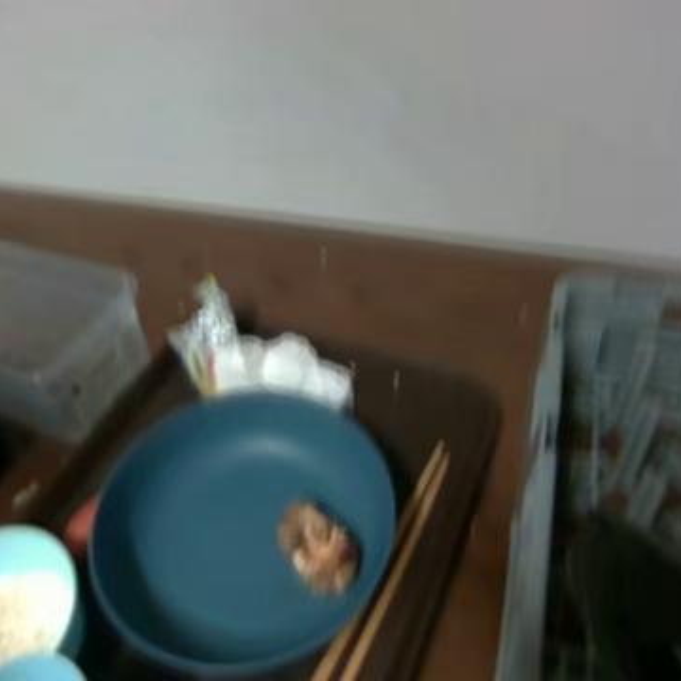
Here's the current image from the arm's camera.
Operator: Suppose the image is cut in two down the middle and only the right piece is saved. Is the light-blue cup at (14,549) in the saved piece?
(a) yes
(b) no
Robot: (b)
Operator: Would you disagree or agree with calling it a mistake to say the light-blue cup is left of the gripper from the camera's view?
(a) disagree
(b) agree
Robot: (a)
